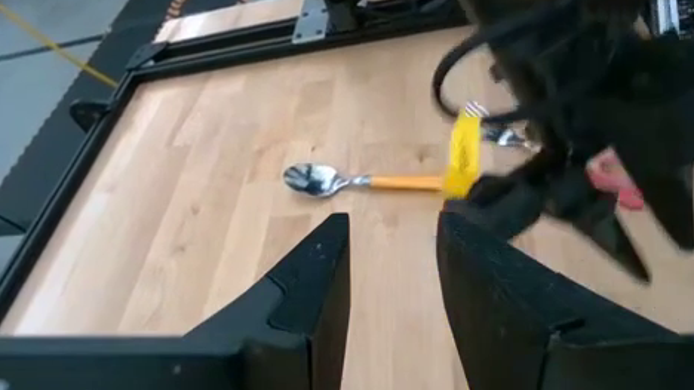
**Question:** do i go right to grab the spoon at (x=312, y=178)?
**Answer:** no

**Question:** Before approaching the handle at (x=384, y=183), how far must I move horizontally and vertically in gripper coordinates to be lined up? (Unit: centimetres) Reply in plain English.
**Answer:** In gripper coordinates, pointing the fingers straight at the handle at (x=384, y=183) calls for a shift of 2.3 centimetres to the right and 14.5 centimetres down.

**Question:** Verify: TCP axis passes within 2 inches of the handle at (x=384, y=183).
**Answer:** no

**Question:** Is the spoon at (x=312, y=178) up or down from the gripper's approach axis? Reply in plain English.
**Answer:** In the tool frame, the vertical direction toward the spoon at (x=312, y=178) is down.

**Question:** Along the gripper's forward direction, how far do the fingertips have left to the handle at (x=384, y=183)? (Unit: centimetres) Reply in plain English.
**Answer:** Moving straight along its axis, the tool tip reaches the level of the handle at (x=384, y=183) after 35.9 centimetres.

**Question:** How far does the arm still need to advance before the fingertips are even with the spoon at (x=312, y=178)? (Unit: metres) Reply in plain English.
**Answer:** Measured along the approach axis, the fingertips are short of the spoon at (x=312, y=178) by 0.382 metres.

